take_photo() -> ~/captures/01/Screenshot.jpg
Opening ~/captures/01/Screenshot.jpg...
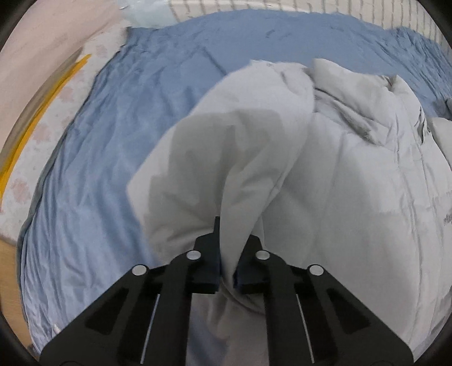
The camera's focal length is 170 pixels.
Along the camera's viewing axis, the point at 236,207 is 9.6 centimeters out.
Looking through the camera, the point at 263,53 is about 33.4 centimeters away.
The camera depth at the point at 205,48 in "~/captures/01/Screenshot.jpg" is 40.1 centimeters.
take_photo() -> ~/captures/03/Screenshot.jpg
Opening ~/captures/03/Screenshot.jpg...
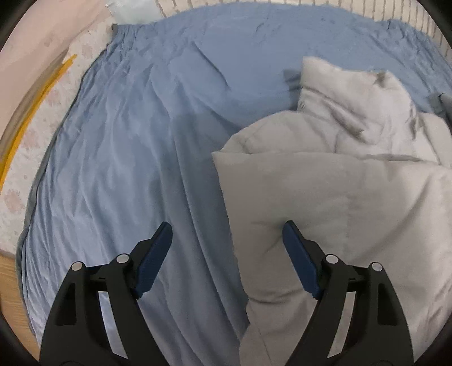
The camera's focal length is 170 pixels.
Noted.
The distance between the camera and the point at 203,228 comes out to 19.6 centimeters.
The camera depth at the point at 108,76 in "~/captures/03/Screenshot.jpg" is 42.2 centimeters.
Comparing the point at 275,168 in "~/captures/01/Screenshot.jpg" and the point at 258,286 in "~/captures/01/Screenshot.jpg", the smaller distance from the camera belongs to the point at 258,286 in "~/captures/01/Screenshot.jpg".
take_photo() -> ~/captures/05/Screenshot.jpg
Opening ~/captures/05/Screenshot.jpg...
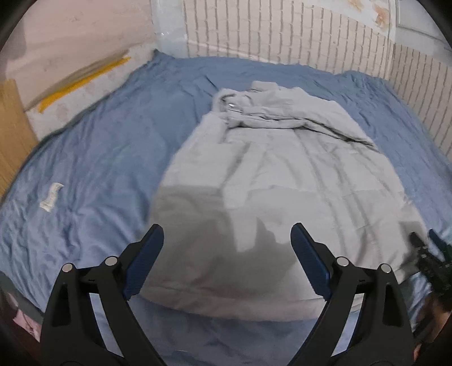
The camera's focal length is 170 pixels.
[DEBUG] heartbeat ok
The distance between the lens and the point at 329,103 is 51.1 centimeters.
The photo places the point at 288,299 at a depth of 17.1 centimeters.
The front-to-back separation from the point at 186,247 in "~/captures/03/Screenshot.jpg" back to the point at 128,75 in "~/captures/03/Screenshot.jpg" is 19.4 centimeters.
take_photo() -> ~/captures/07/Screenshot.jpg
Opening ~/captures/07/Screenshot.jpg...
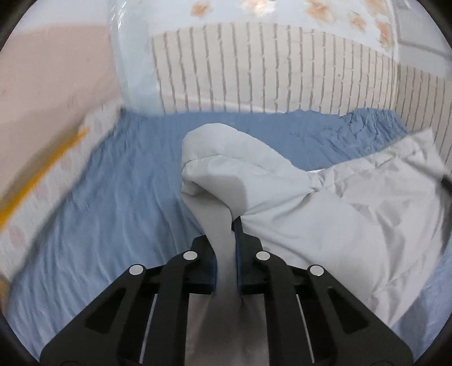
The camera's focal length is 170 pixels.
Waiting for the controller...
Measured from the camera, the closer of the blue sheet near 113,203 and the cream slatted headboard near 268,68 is the blue sheet.
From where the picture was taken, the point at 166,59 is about 85.7 centimeters away.
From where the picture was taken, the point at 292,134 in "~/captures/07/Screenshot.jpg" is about 81.8 centimeters away.
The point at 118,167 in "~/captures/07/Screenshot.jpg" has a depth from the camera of 67.0 centimeters.
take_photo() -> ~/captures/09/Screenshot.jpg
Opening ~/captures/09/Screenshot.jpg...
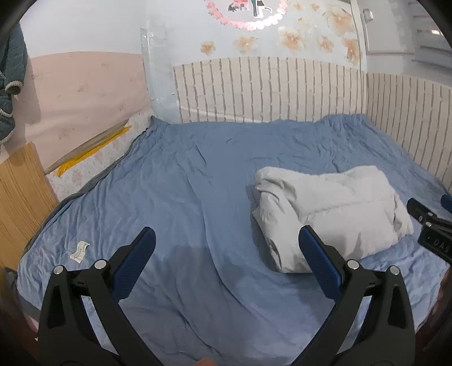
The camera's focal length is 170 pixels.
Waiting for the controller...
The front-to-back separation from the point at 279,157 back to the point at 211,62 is 35.3 centimeters.
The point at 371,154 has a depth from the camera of 84.2 centimeters.
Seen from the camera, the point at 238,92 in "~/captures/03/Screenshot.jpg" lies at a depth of 27.2 centimeters.
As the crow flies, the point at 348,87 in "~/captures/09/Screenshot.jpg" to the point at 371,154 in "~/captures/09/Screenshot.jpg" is 81.0 centimeters.
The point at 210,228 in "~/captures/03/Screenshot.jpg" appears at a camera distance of 19.6 centimeters.
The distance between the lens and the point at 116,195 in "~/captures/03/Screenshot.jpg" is 22.5 centimeters.
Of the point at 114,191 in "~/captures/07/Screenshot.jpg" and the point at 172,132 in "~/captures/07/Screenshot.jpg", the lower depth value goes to the point at 114,191 in "~/captures/07/Screenshot.jpg".
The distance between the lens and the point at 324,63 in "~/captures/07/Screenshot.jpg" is 82.5 centimeters.
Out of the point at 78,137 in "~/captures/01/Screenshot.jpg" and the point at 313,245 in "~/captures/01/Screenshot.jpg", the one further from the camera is the point at 78,137 in "~/captures/01/Screenshot.jpg".
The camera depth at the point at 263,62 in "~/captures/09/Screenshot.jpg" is 118.3 centimeters.
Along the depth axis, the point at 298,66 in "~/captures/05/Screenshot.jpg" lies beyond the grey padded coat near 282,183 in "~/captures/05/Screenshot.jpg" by 79.4 centimeters.
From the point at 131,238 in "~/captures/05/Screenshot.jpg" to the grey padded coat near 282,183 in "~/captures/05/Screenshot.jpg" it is 27.1 centimeters.
